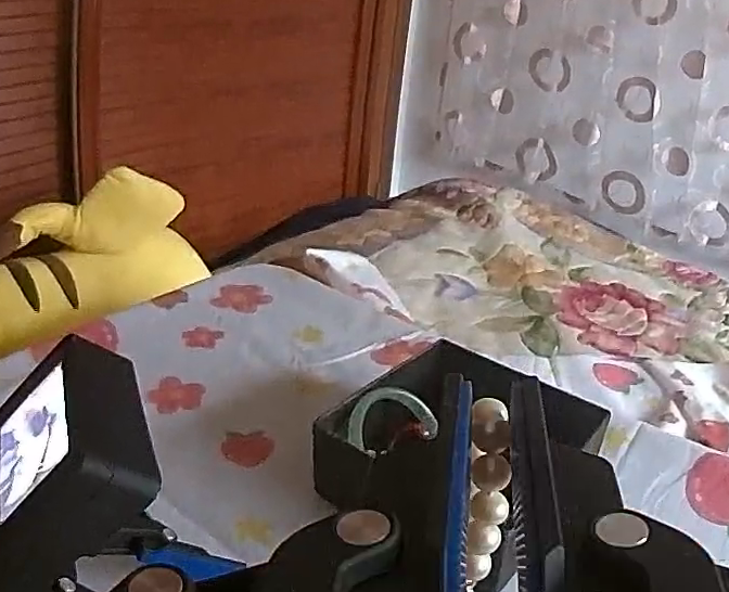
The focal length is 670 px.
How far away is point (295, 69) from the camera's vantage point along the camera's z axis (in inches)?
50.43

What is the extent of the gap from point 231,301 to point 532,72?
1.858 metres

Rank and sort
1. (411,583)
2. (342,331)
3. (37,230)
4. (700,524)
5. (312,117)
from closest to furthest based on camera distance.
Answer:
(411,583), (700,524), (342,331), (37,230), (312,117)

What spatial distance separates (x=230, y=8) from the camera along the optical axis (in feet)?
3.562

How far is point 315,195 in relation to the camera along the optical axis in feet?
4.804

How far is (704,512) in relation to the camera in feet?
1.224

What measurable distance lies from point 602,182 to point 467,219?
0.929 metres

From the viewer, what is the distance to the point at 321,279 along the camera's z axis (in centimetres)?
104.8

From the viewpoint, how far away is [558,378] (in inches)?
38.41

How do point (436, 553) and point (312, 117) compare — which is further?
point (312, 117)

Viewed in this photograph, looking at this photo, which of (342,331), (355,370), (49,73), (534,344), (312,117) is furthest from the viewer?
(312,117)

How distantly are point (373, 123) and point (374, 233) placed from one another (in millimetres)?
363

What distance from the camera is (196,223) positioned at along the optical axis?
1.214 m

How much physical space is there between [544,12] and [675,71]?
493 millimetres

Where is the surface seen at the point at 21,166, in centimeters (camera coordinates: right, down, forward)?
(-53.1, -17.9, 91.0)

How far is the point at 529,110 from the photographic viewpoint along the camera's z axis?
2.194 m

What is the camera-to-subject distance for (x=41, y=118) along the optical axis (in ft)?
2.984

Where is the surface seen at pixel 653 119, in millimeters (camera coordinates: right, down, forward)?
(916, -562, 1943)

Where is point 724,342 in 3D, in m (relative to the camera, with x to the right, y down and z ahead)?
(0.649, 0.096, 1.093)

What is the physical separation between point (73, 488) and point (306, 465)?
9.54 inches

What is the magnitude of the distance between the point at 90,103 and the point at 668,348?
1.032 m

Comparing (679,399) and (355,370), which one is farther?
(679,399)

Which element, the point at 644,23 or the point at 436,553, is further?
the point at 644,23
